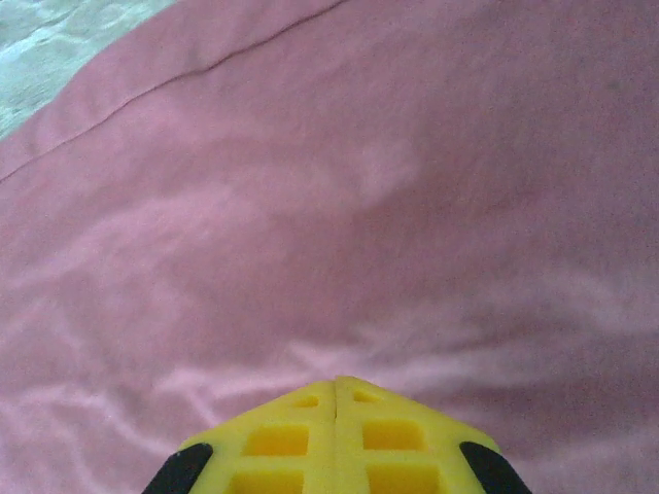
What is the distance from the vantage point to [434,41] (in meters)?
0.094

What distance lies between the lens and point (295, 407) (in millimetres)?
77

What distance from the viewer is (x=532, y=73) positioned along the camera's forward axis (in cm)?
8.7

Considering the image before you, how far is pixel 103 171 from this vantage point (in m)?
0.135

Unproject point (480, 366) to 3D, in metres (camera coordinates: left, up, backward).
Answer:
(-0.036, -0.029, -0.097)

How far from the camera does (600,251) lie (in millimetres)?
85

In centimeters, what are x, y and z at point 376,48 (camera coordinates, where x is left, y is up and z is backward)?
(-1.1, 4.9, -9.8)

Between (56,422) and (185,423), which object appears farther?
(56,422)

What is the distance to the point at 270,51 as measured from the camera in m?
0.109

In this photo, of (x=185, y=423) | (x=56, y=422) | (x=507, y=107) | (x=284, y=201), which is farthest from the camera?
(x=56, y=422)

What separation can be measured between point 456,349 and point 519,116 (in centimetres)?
5.6

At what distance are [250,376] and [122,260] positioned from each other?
0.060m

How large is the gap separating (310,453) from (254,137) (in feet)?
0.272

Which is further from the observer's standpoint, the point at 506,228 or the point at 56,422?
the point at 56,422

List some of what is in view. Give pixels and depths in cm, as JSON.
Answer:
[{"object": "maroon cloth", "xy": [340, 206], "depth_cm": 10.6}]

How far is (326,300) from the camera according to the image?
11.0 cm

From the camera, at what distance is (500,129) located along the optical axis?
9.0 centimetres

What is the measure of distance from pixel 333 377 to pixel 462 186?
61 mm
